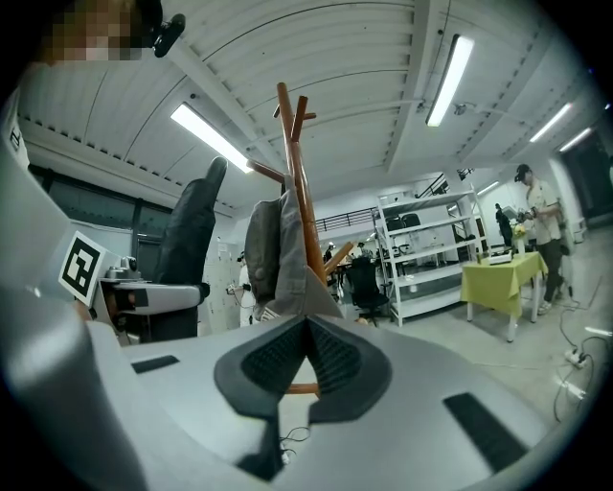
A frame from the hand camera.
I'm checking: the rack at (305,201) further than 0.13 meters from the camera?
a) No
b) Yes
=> b
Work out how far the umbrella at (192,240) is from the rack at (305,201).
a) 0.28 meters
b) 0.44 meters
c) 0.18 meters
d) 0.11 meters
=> c
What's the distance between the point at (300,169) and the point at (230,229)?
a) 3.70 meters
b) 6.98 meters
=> a
